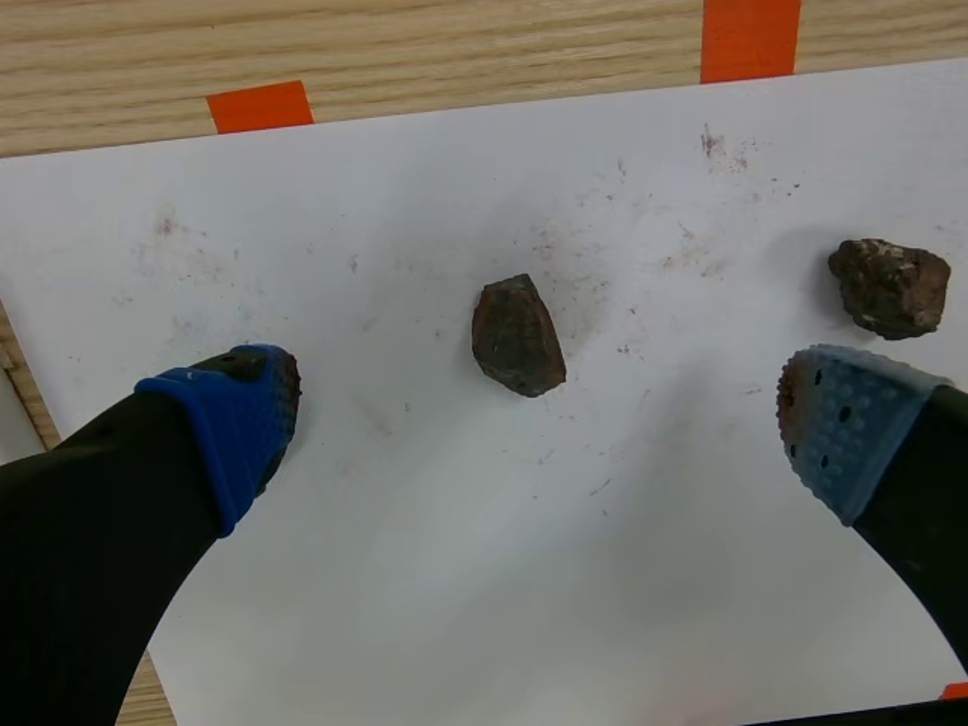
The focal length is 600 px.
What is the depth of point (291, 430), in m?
0.11
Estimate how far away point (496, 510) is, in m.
0.17
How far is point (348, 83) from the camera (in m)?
0.12
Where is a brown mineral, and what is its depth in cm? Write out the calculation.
Position in the image: (516, 347)
Endpoints: (495, 284), (531, 396)
Size in the image = √((531 - 495)² + (396 - 284)²) = 118 px
Actual size ≈ 2.6 cm
Depth = focal length · actual size / size in the image = 600 · 2.6 / 118 = 13.2 cm
